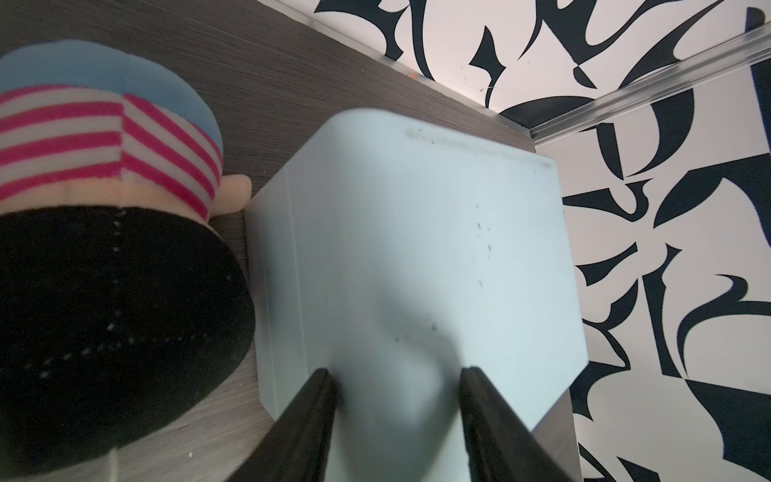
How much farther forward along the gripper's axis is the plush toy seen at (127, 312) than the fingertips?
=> 1 centimetre
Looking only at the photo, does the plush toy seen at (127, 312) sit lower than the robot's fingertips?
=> no
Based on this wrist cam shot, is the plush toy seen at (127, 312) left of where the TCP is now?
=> yes
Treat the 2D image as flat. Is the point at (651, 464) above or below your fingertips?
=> below
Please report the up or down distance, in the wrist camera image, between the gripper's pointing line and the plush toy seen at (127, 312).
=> 2 centimetres up
